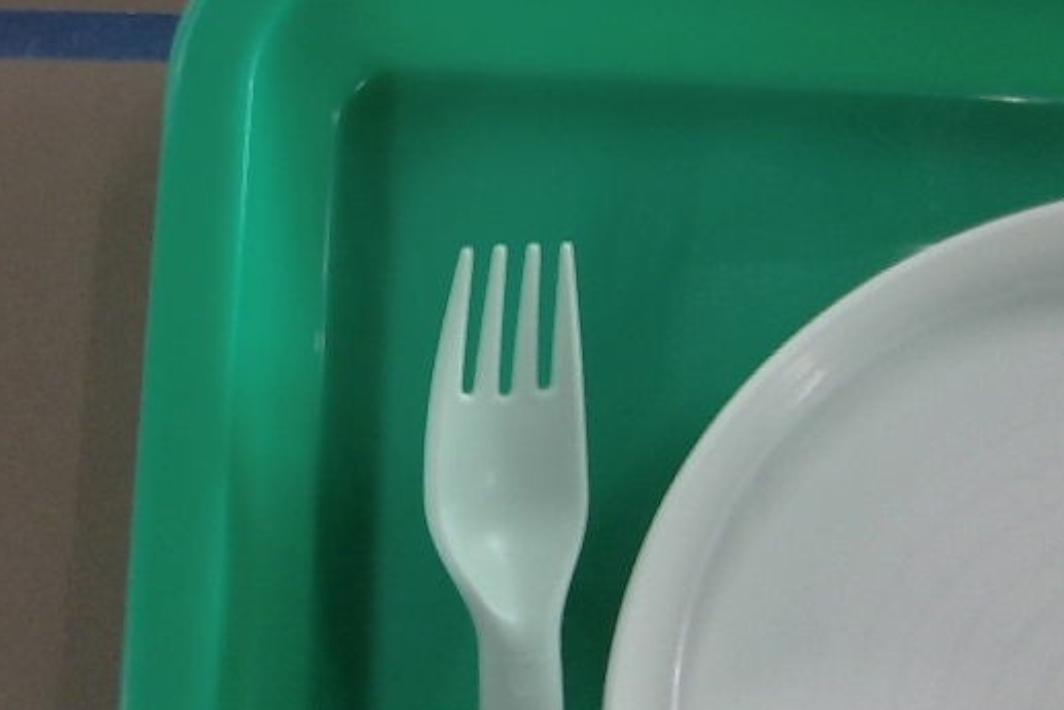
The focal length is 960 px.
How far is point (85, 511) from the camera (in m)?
0.178
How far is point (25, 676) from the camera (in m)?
0.175
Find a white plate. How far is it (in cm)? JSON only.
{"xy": [906, 546], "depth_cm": 17.0}
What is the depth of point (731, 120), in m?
0.181
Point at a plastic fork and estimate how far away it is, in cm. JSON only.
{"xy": [507, 484], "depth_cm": 14.6}
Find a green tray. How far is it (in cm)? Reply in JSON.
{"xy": [237, 383], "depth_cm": 15.1}
